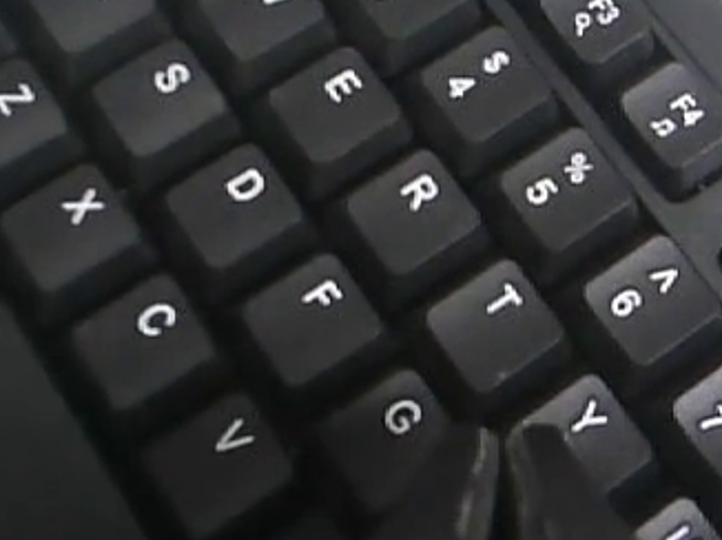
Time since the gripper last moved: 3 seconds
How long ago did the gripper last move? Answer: The gripper last moved 3 seconds ago.
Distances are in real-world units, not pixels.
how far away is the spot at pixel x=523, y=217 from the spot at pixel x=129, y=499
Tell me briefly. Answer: I get 0.061 metres.
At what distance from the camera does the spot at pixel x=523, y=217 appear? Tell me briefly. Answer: Its depth is about 0.143 metres.
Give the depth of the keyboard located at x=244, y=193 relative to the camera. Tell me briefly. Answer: Roughly 0.147 metres.
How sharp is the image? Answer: It is a little soft, but the larger white markings are still readable.
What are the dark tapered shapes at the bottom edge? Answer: They look like the tips of the gripper's fingers.
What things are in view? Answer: A keyboard and dark gripper tips.
